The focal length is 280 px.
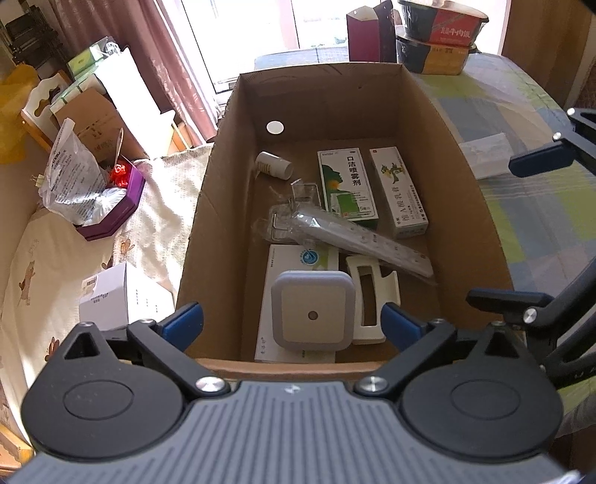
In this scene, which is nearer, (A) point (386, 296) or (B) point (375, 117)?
(A) point (386, 296)

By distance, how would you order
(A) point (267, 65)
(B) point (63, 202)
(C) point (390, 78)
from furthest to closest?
1. (B) point (63, 202)
2. (A) point (267, 65)
3. (C) point (390, 78)

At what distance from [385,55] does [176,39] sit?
1.232 meters

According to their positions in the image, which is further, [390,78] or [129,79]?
[129,79]

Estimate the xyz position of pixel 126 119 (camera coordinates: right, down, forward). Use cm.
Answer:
(-59.1, -42.4, 79.5)

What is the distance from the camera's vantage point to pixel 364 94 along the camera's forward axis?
322 millimetres

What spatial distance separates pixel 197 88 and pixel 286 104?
4.282ft

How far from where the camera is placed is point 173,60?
1123mm

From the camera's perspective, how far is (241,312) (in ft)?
0.877

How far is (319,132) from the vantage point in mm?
380

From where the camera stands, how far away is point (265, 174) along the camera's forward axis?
371mm

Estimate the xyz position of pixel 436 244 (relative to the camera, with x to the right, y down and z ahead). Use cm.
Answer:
(14.9, 0.6, 26.1)

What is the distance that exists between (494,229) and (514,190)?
257mm

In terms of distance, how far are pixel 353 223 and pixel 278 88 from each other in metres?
0.200

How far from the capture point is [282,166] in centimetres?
34.8

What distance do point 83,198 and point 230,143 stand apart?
772 millimetres

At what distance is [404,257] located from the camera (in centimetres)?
25.3

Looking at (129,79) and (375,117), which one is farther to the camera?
(129,79)

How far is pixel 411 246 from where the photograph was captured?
0.287 metres

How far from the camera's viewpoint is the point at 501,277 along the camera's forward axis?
14.4 centimetres

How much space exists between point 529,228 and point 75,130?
4.079 ft

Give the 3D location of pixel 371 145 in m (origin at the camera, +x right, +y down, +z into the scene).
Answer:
(0.114, -0.134, 0.371)

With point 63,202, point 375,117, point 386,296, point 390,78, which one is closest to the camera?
point 386,296
